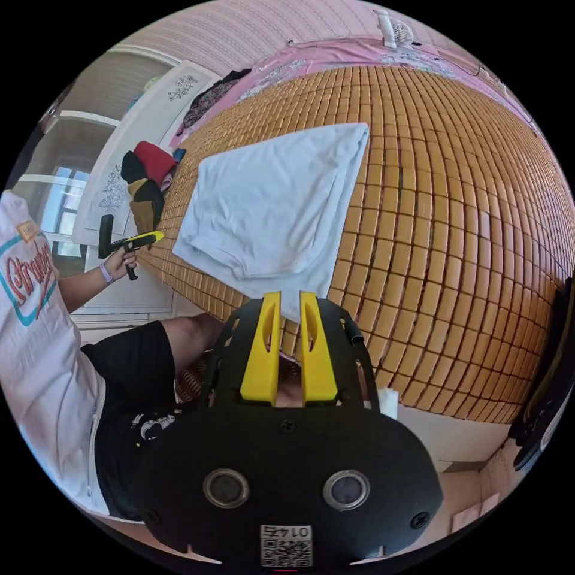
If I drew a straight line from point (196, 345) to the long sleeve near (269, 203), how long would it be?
The long sleeve near (269, 203) lies at a distance from point (196, 345) of about 0.390 m.
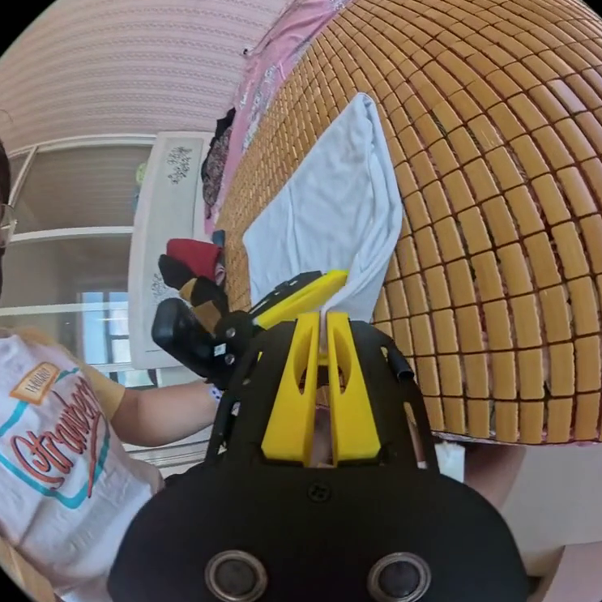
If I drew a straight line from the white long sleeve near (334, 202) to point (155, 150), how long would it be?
Point (155, 150) lies at a distance from the white long sleeve near (334, 202) of about 1.862 m.
